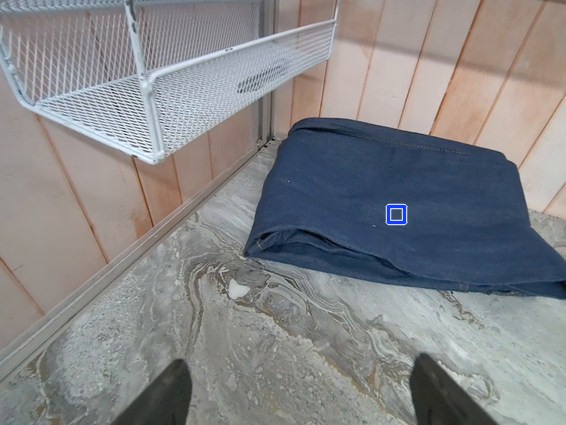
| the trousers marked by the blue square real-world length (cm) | 30.5 |
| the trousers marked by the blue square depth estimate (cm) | 32.0 |
